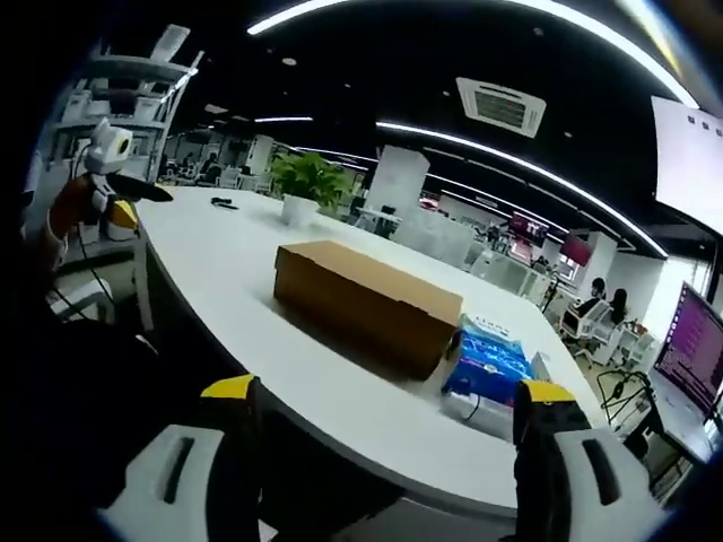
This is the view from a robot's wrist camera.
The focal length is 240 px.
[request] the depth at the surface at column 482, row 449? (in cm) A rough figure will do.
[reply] Estimated at 20 cm.
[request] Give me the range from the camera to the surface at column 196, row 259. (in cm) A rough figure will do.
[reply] I'd estimate 40 cm.
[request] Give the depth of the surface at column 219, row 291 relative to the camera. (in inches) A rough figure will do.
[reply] 13 in or so.
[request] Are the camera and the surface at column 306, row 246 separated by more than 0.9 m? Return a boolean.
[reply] false
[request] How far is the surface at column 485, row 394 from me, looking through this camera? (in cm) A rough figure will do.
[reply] Close to 27 cm.
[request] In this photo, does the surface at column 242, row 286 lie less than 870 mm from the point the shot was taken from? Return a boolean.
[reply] true
